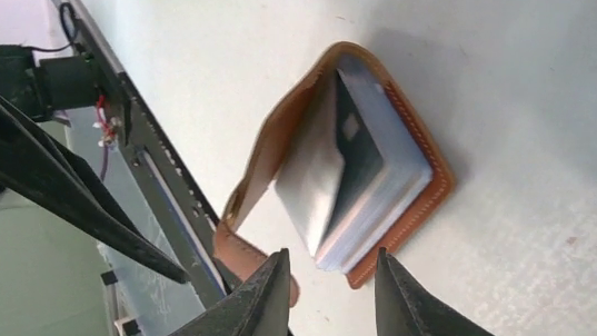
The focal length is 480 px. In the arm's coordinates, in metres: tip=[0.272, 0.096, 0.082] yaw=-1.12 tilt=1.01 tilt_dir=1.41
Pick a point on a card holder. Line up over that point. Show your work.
Card holder: pixel (239, 255)
Where the gripper would land: (477, 208)
Offset right in the image ≈ -0.059 m
Offset up in the image ≈ -0.021 m
Image right, in the arm's axes = (cos(yaw), sin(yaw)) = (cos(-1.12), sin(-1.12)) = (0.436, -0.900)
Image up, in the arm's axes = (-sin(yaw), cos(yaw)) = (0.900, 0.436)
Move = offset right × image right + offset up × image up = -0.059 × (0.436, -0.900) + (-0.021) × (0.900, 0.436) = (-0.045, 0.044) m
Target = tip + move = (0.272, 0.096) + (-0.045, 0.044) = (0.227, 0.140) m
Length of the move = √((-0.045)² + 0.044²) = 0.063 m
Lined up already (within 0.02 m)? 0.063 ≥ 0.02, so no
